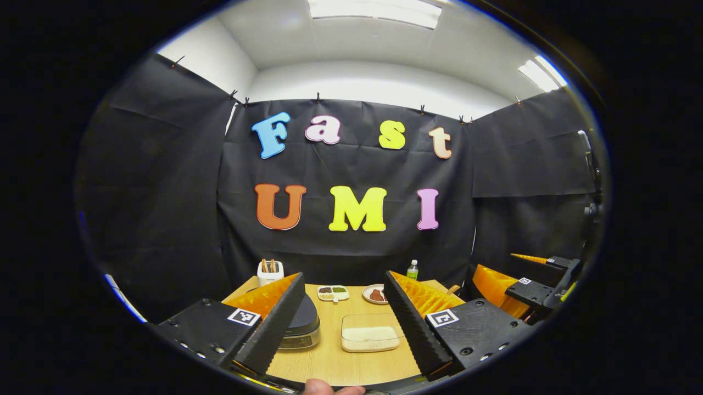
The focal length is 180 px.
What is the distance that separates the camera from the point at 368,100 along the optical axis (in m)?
1.119

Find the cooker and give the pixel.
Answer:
(302, 326)

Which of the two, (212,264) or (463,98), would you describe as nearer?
(212,264)

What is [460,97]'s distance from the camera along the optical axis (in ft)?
4.126

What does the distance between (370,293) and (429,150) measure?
103.5 cm

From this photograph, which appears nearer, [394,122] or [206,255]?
[206,255]

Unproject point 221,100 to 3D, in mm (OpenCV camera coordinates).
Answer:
(-845, -743, 723)

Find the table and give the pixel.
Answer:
(329, 362)

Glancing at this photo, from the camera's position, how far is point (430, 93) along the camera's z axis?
1239mm

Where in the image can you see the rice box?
(368, 336)

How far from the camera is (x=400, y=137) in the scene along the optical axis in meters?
1.048

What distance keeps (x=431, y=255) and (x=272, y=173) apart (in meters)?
1.127

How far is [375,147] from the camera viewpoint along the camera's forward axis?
103.4 cm

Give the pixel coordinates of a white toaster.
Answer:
[270, 270]

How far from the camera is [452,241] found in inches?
37.12

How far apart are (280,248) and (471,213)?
48.33 inches

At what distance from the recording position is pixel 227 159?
2.924 feet

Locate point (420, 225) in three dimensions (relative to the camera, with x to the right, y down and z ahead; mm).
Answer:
(423, 173, 984)

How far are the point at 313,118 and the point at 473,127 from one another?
121.7 cm

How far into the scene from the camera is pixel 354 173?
1.028 meters

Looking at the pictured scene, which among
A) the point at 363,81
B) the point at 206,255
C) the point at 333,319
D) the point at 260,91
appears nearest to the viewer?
the point at 333,319
